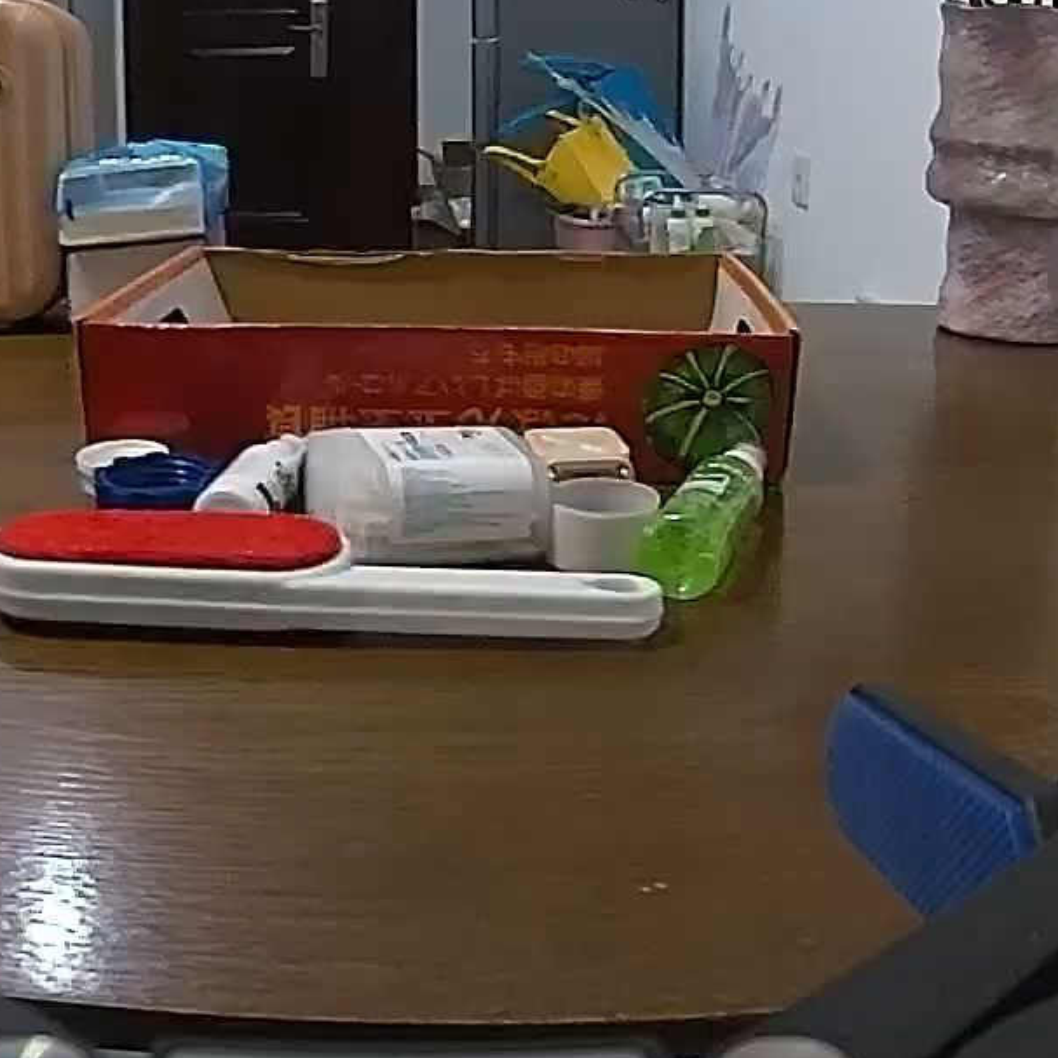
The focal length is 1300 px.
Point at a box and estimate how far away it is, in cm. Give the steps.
Pixel: (217, 351)
Edge pixels: (76, 355), (794, 370)
Apparent span = √((794 − 76)² + (370 − 355)²) = 718 px
Real span ≈ 32.8 cm
Depth = focal length × real span ÷ apparent span = 1300 × 32.8 ÷ 718 = 59.4 cm
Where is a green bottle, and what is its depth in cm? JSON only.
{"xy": [701, 525], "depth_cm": 45.4}
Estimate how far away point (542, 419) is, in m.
0.58
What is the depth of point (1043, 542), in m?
0.50
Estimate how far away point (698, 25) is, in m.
3.14
